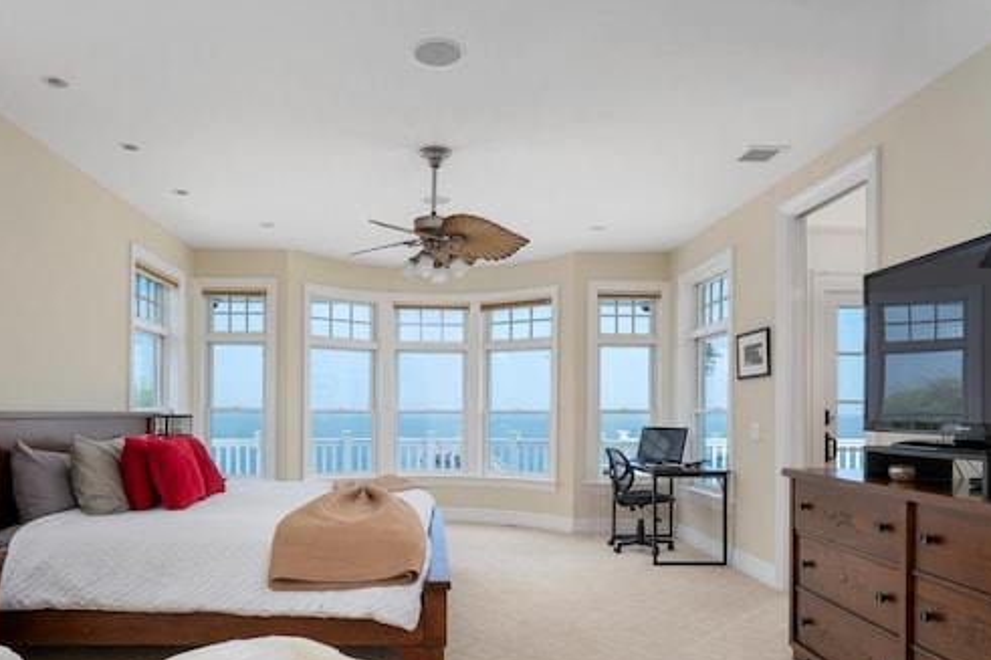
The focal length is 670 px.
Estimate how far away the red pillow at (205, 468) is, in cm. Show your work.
Edges: (191, 434), (213, 495)
Physical size ≈ 42.6 cm
Size in pixels = √((213 − 191)² + (495 − 434)²) = 65 px
Distance = focal length × physical size ÷ size in pixels = 670 × 42.6 ÷ 65 = 439.1 cm
